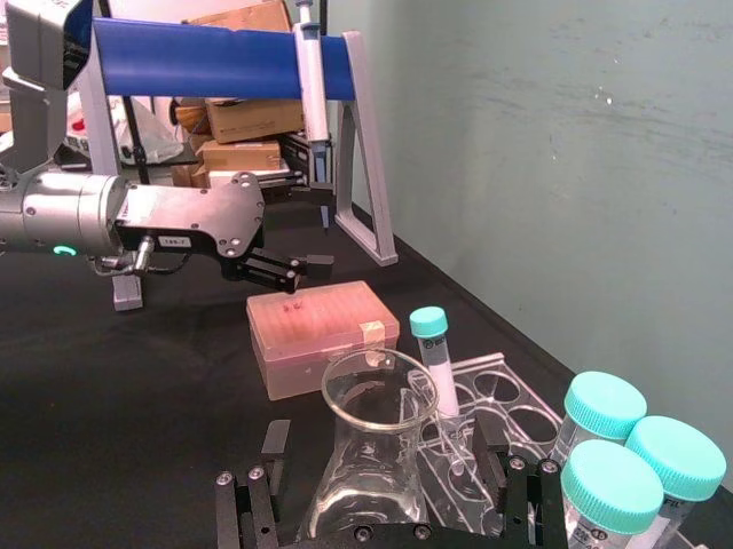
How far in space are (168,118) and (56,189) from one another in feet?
7.584

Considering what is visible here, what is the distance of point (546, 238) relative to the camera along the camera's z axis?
89.4 centimetres

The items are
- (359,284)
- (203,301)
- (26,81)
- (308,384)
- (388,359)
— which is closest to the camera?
(388,359)

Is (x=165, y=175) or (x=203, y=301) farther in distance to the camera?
(x=165, y=175)

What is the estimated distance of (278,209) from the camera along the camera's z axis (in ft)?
2.472

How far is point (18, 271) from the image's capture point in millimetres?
529

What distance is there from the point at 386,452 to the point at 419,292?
1.256 feet

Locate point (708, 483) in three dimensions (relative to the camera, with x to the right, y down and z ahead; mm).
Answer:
(136, 82, 177)

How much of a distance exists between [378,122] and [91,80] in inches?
43.56

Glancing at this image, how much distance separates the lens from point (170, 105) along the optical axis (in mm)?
2227

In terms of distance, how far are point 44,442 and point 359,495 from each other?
0.868 feet

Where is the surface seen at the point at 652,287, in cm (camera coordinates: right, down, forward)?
(45.9, 1.9, 71.5)

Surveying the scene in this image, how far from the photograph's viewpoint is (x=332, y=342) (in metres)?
0.368

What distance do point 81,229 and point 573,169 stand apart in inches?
30.74

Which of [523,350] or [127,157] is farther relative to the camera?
[127,157]

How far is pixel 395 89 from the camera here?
4.266 ft

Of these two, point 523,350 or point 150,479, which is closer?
point 150,479

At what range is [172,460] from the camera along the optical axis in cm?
31.2

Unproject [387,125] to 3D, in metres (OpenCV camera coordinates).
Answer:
(0.070, -0.461, 1.378)

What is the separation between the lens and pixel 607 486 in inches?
6.70

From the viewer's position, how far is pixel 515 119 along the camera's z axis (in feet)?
2.986

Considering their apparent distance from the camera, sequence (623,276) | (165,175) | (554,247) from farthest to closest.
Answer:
(165,175), (554,247), (623,276)
